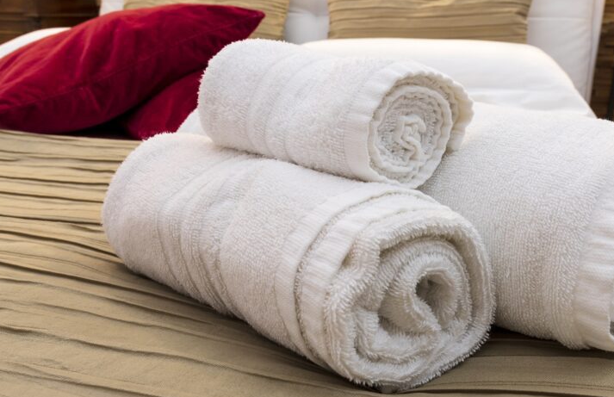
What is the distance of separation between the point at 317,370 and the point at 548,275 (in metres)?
0.20

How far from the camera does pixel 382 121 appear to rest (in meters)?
0.57

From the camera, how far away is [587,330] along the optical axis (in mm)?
531

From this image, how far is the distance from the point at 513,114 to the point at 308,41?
4.79 ft

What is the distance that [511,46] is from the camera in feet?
4.97

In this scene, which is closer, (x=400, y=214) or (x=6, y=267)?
(x=400, y=214)

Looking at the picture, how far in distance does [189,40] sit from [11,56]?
0.41 metres

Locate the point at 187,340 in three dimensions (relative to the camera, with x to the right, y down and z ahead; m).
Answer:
(-0.10, 0.12, 0.57)

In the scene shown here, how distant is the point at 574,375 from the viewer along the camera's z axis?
1.72 ft

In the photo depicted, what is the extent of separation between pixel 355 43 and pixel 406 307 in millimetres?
1116

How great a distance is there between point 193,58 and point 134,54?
0.39 feet

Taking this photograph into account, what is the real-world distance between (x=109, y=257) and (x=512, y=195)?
0.45 m

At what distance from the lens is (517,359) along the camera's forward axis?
552 mm

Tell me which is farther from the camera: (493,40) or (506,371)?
(493,40)

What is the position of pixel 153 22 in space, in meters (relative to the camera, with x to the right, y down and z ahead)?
(-0.31, -0.36, 1.38)

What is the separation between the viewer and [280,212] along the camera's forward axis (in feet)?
1.73

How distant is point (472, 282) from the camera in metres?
0.55

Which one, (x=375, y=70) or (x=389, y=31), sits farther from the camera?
(x=389, y=31)

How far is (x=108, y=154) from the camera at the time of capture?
3.83 feet

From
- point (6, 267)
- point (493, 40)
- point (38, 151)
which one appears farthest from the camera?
point (493, 40)

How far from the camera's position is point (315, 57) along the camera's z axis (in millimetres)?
654

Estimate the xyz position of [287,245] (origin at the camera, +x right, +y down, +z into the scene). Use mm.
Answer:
(-15, 34, 499)

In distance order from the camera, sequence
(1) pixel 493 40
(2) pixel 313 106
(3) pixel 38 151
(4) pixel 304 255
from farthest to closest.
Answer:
(1) pixel 493 40
(3) pixel 38 151
(2) pixel 313 106
(4) pixel 304 255
